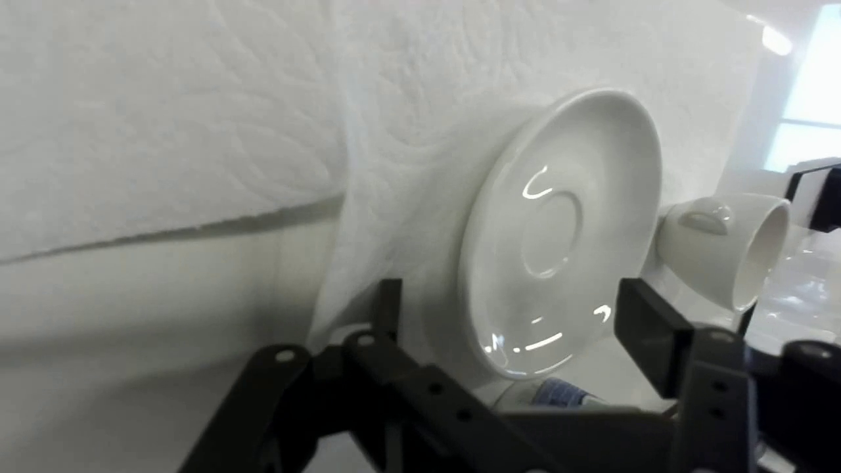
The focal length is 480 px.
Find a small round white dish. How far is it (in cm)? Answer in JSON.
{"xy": [559, 234], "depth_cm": 20.1}
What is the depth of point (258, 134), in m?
0.115
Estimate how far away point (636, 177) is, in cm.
20.6
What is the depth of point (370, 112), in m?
0.132
